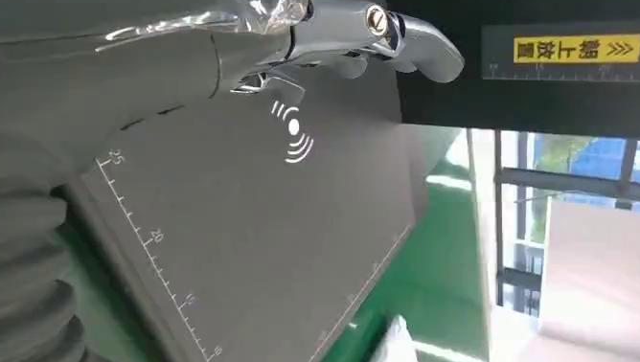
(1) Tell me the distance from the camera to the spot seen at (262,247). Measure in metres. Round it.
Solution: 0.30 metres
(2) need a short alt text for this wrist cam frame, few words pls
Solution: Robot hand over a dark ruler-marked panel
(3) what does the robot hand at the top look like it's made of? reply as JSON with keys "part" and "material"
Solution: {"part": "robot hand", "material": "metal or hard plastic"}
(4) How far does the camera sit from the point at (240,208) in metres? Round it.
Solution: 0.28 metres
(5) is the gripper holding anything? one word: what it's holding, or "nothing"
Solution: Nothing
